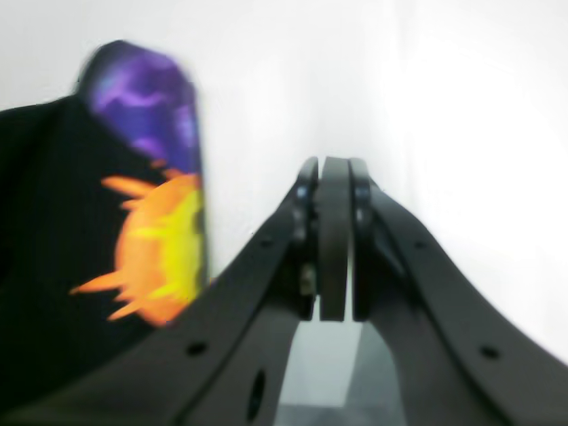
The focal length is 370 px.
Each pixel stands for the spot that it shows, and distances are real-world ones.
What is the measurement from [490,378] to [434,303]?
0.017 m

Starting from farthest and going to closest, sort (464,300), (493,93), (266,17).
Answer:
1. (266,17)
2. (493,93)
3. (464,300)

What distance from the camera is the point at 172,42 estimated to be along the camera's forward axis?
10.29 inches

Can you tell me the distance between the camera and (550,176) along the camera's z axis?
0.167m

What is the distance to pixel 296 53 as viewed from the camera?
0.737 ft

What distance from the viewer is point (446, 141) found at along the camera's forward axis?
0.188 m

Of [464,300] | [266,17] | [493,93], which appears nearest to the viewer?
[464,300]

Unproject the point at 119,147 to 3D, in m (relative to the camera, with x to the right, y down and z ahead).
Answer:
(-0.095, -0.039, 0.238)

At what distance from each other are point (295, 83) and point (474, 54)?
101 millimetres

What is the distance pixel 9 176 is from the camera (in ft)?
0.808

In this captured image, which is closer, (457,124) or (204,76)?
(457,124)

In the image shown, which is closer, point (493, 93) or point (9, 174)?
point (493, 93)

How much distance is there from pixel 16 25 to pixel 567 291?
1.376 feet

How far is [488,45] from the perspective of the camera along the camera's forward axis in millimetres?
181

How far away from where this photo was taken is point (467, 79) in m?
0.185

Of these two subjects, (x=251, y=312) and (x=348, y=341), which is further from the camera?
(x=348, y=341)

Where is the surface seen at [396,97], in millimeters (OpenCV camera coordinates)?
(63, -64, 199)

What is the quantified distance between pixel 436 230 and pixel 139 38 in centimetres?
23.5

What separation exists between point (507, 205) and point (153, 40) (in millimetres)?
247

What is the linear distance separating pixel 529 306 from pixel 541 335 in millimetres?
15

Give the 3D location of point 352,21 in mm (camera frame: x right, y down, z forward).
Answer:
(40, -110, 212)

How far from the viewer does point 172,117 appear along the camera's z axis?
235 mm

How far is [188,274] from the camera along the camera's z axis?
0.738 ft
